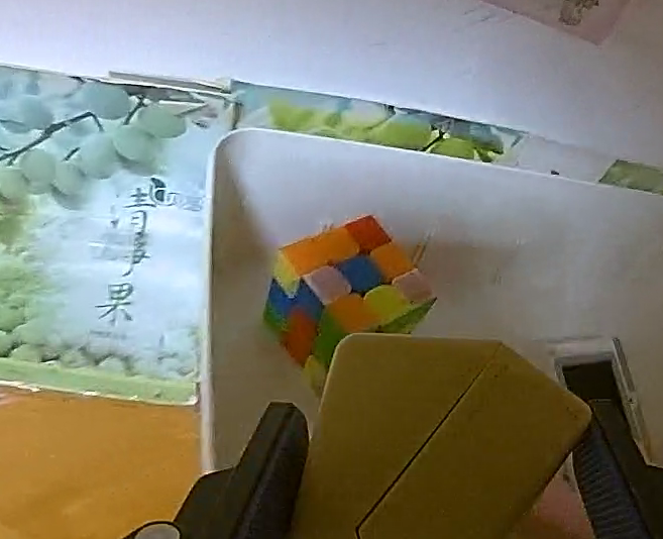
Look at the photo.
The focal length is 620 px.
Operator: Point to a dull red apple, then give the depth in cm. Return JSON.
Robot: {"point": null, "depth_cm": null}
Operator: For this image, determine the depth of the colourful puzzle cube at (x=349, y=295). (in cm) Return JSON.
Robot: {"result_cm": 28.0}
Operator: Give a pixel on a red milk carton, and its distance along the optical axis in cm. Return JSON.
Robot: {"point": null, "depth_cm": null}
